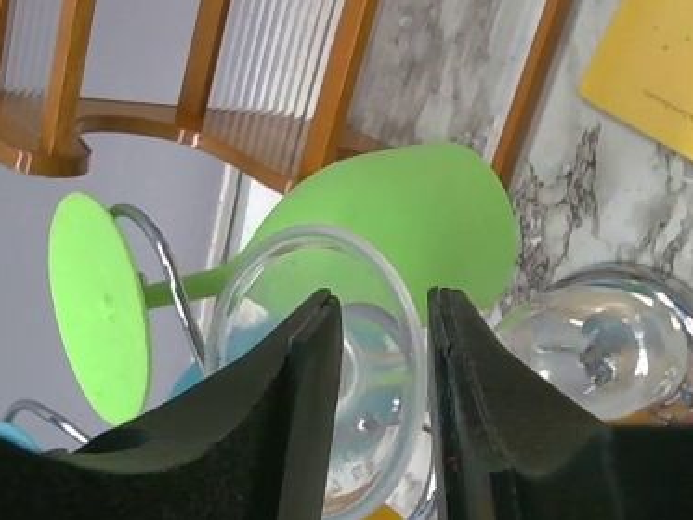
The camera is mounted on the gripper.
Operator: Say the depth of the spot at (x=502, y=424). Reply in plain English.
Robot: The spot at (x=502, y=424) lies at roughly 0.079 m from the camera.
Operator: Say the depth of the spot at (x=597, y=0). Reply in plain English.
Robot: The spot at (x=597, y=0) lies at roughly 0.456 m from the camera.
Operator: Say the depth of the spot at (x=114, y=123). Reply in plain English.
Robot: The spot at (x=114, y=123) lies at roughly 0.440 m from the camera.
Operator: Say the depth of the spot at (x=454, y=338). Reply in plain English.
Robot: The spot at (x=454, y=338) lies at roughly 0.111 m from the camera.
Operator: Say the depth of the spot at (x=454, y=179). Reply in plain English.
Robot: The spot at (x=454, y=179) lies at roughly 0.302 m from the camera.
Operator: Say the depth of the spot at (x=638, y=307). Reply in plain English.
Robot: The spot at (x=638, y=307) lies at roughly 0.435 m from the camera.
